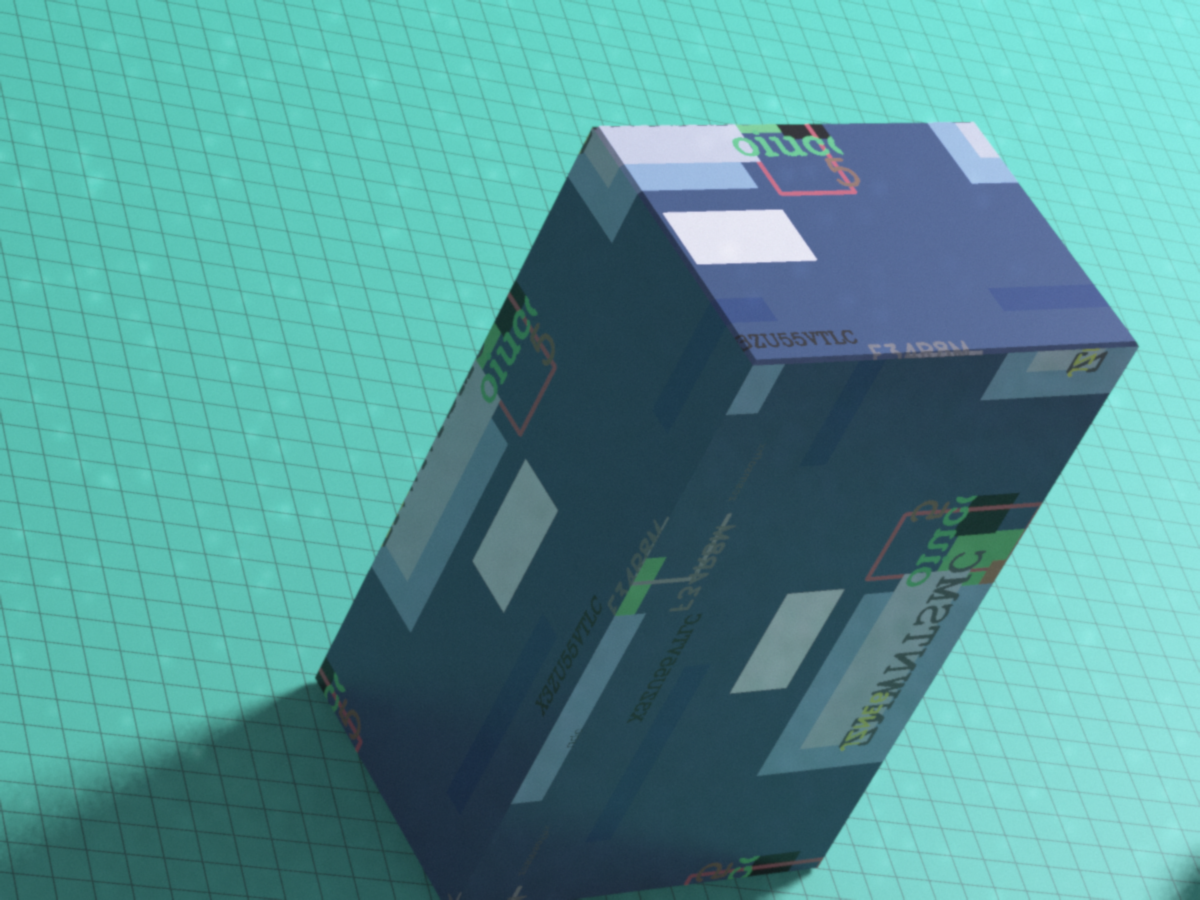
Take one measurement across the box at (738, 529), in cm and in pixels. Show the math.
True size ≈ 11.8 cm
Edges: (472, 366), (946, 658)
Size in the image = sqrt((946 - 472)^2 + (658 - 366)^2) = 557 px
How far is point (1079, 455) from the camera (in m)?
1.165
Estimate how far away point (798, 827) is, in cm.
99.4
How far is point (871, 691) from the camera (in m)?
0.967
